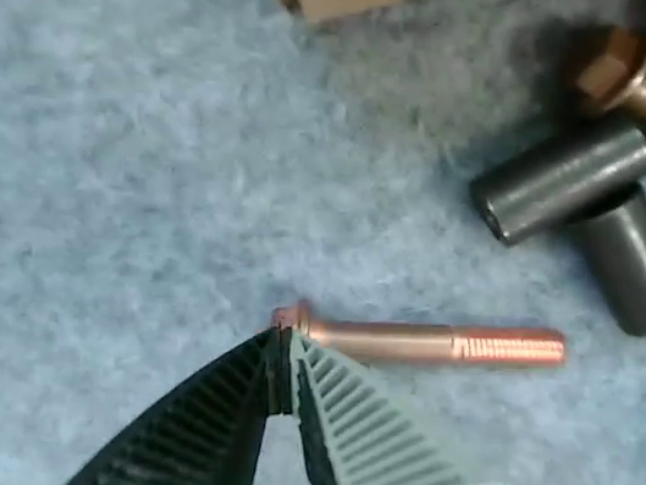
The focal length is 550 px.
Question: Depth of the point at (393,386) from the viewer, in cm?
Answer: 14.7 cm

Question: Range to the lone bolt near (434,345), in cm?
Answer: 13.8 cm

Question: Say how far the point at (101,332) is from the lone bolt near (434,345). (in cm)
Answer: 8.6 cm

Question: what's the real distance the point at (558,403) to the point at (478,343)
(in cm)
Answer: 3.1 cm

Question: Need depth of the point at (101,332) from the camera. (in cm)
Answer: 14.4 cm

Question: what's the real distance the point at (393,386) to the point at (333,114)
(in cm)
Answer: 7.3 cm

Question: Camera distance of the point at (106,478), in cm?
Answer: 8.0 cm

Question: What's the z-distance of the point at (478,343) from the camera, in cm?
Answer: 13.8 cm

